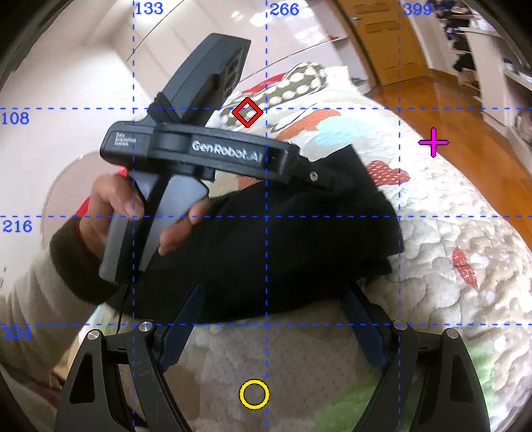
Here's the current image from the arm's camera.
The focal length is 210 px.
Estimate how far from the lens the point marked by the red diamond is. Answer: ~640 millimetres
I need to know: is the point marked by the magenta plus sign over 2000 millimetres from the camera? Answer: No
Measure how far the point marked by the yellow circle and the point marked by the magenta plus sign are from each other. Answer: ~1439 millimetres
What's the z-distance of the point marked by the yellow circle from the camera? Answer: ~92 millimetres
